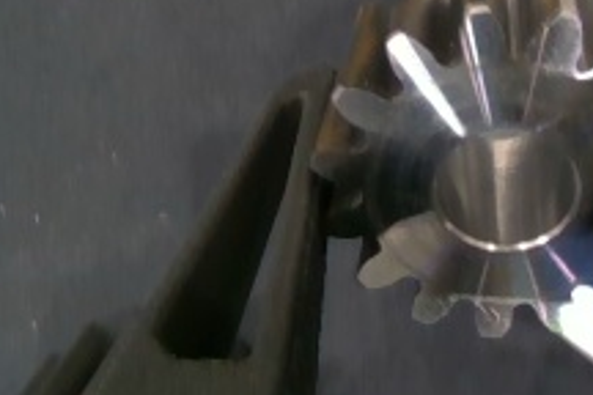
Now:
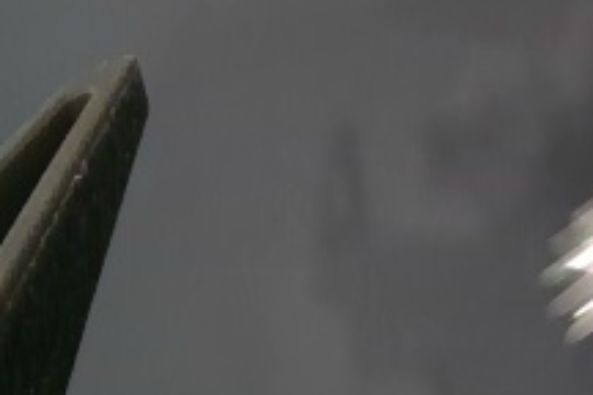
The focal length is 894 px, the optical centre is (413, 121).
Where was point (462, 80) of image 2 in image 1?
out of view
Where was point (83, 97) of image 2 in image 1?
on the gripper
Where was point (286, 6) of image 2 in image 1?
out of view
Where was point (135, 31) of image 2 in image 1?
out of view
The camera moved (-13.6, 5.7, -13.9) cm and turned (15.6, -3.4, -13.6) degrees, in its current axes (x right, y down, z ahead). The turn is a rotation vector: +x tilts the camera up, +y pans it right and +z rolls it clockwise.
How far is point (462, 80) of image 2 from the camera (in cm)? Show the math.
In image 1: out of view, so can't triangulate
Depth by eye: about 30.3 cm
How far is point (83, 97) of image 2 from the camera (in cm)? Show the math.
In image 1: it moves with the camera, so can't triangulate
Depth by eye: about 11.3 cm
